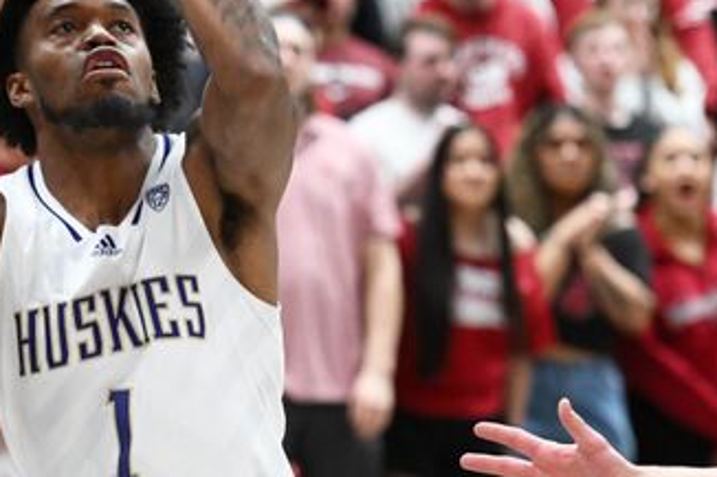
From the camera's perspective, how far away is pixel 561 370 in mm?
11589

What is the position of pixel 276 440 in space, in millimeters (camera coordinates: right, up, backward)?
(-186, -456, -6592)

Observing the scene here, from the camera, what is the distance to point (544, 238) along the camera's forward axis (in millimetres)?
11822

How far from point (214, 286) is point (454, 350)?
501 centimetres

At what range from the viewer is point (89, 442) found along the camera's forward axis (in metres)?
6.49

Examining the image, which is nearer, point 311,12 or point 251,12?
point 251,12

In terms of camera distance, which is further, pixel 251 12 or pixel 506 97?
pixel 506 97

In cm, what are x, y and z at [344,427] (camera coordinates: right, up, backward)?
(-5, -73, -1128)

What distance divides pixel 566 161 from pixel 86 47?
5344 mm

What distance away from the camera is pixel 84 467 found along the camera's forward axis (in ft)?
21.3

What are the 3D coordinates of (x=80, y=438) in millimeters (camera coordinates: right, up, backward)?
(-616, -444, -6501)

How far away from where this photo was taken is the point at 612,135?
41.9 ft

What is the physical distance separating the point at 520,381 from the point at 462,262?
1.72ft

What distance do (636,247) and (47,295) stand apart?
5.43m

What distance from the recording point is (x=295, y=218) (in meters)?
11.3

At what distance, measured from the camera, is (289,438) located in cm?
1129

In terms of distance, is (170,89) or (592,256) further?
(592,256)

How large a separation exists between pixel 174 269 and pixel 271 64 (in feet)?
1.68

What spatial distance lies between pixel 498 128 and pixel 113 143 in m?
6.60

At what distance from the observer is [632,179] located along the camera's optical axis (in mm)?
12506

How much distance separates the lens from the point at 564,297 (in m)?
11.6
